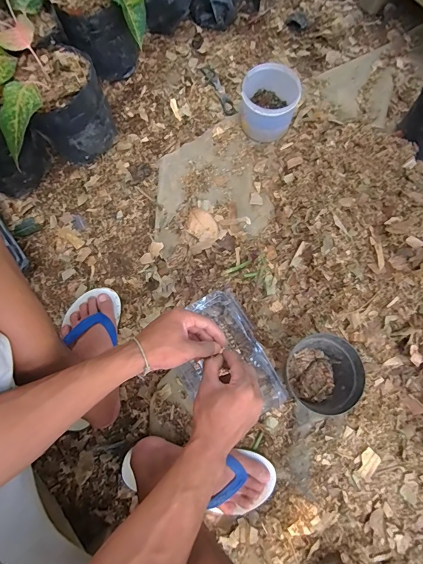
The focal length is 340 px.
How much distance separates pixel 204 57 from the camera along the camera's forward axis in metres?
0.869

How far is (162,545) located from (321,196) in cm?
62.4

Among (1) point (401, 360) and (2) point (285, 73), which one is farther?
(2) point (285, 73)

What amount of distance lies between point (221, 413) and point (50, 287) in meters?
0.476

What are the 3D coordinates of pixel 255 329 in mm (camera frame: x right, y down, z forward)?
(85, 92, 667)

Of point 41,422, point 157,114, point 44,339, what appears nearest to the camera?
point 41,422

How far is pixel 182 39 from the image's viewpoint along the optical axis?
88.5 cm

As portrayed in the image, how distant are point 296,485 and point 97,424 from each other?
0.361 meters

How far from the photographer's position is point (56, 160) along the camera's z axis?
78.8cm

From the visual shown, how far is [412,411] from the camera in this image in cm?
61.9

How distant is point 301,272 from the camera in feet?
2.275

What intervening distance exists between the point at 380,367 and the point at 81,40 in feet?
2.929

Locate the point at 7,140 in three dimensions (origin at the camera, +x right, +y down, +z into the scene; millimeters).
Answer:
(-372, -259, 622)

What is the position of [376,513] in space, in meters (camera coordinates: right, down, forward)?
(0.282, 0.394, 0.581)

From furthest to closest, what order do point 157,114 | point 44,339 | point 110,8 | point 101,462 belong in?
1. point 157,114
2. point 110,8
3. point 101,462
4. point 44,339

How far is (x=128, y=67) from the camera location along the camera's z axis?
0.818 meters

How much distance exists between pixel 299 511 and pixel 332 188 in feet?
1.995

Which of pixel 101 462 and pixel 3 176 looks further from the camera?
pixel 3 176

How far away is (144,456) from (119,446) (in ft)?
0.311

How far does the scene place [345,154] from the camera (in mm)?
761

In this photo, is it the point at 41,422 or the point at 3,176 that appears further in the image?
the point at 3,176

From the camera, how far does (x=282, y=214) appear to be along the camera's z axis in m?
0.725

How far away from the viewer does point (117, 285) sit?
70.6cm
